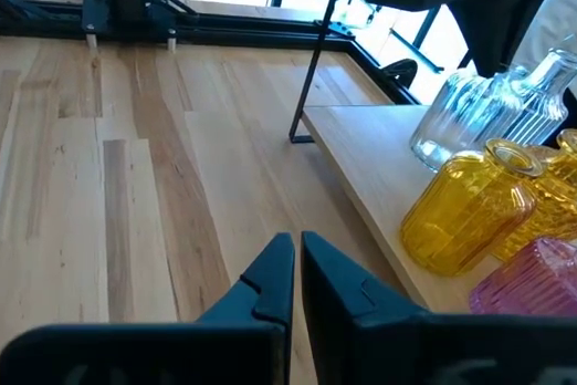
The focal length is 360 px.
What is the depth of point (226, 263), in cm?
29.1
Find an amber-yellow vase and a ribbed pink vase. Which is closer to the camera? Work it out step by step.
Amber-yellow vase: pixel (474, 204), depth ≈ 22.8 cm
Ribbed pink vase: pixel (551, 283), depth ≈ 20.2 cm
Depths: 20.2 < 22.8
Closer to the camera: ribbed pink vase
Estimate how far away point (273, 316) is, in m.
0.06
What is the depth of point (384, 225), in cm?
29.4
